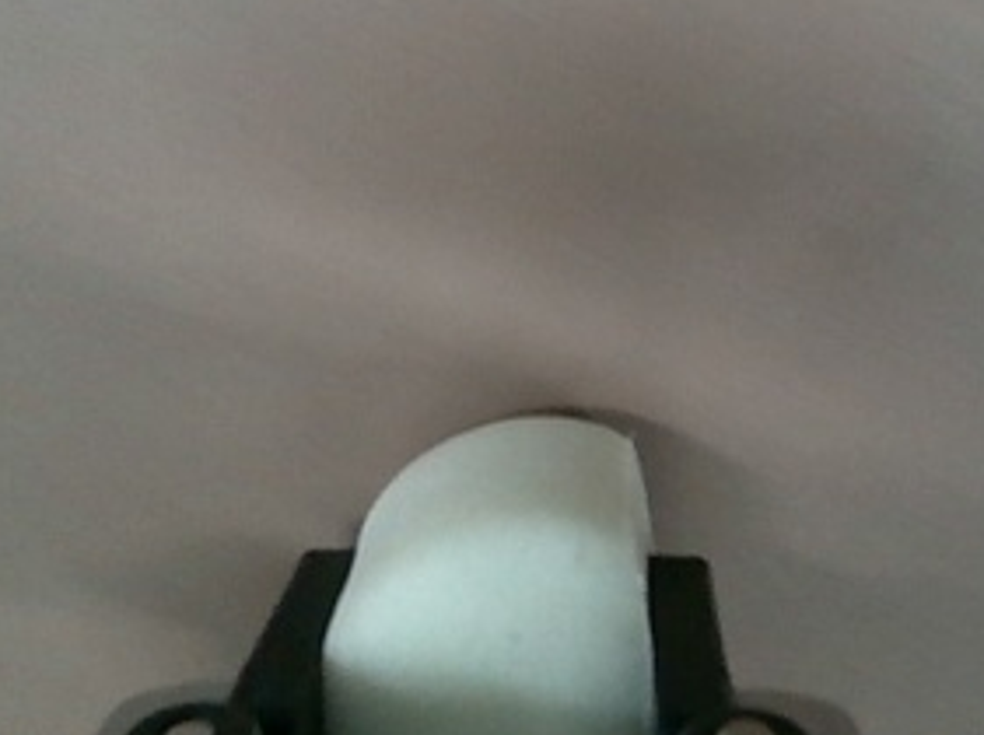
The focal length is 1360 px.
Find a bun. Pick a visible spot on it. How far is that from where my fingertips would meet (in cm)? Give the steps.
Where the fingertips would meet: at (500, 685), depth ≈ 16.4 cm
Bun: at (492, 547), depth ≈ 13.4 cm
Ahead = object depth - fingertip depth = 13.4 - 16.4 = -3.0 cm
Right of the fingertips ≈ 0.1 cm
Down from the fingertips ≈ -2.5 cm
Straight-line distance = √(ahead² + right² + down²) = √((-3.0)² + 0.1² + (-2.5)²) = 3.9 cm
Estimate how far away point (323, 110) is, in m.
0.150
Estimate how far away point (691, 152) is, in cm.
15.2
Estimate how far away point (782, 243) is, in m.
0.154
